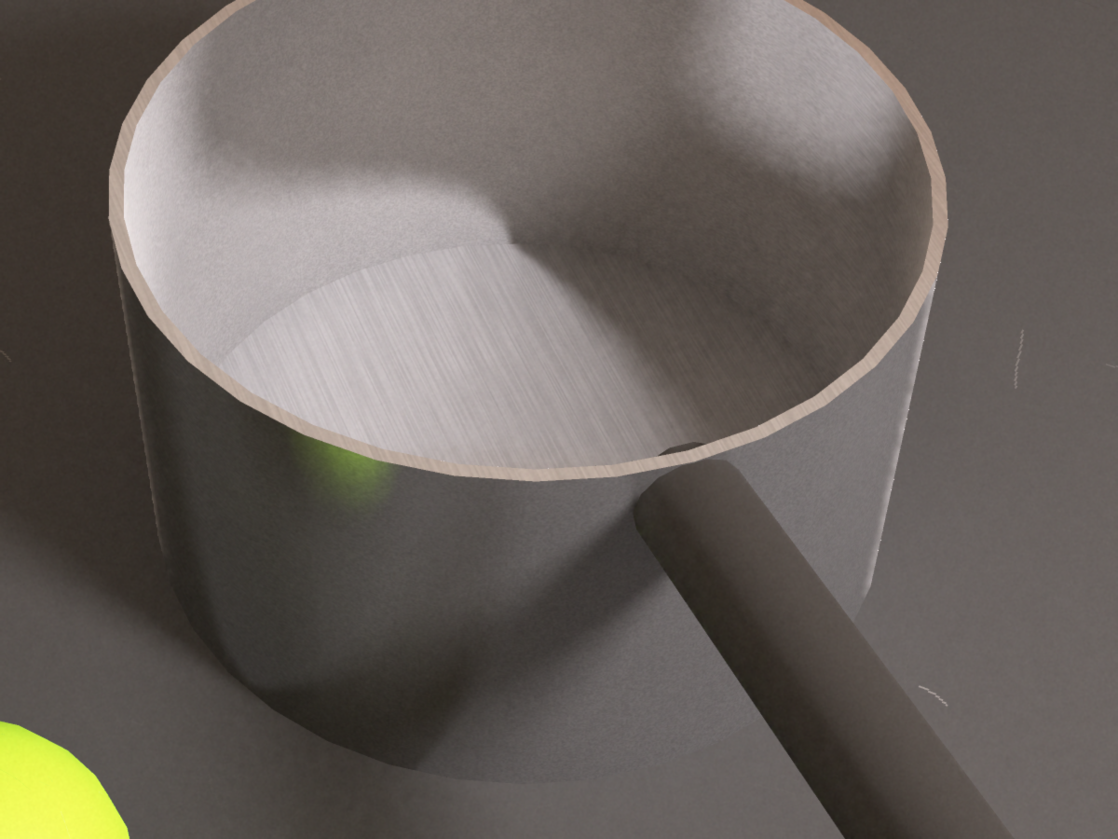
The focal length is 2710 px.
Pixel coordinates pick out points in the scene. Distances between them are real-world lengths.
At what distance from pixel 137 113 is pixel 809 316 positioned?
0.558ft

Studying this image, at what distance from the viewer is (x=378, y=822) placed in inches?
21.77

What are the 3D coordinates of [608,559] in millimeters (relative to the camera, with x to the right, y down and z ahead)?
(9, 26, 510)

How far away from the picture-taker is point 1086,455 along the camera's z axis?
631 millimetres

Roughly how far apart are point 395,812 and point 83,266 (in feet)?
0.599

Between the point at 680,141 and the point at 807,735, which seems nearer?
the point at 807,735

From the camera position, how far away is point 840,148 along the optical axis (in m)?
0.600

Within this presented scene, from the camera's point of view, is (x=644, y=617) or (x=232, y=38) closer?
(x=644, y=617)

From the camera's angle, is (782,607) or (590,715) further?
(590,715)

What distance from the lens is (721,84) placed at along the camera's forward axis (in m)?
0.620

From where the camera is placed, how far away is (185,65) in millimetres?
575

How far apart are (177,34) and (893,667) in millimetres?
277

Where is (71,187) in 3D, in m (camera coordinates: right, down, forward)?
(-0.124, -0.059, 0.686)

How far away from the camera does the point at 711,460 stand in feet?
1.631

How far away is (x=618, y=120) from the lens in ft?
2.099

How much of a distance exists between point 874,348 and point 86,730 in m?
0.185

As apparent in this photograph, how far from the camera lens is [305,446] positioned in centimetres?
49.9
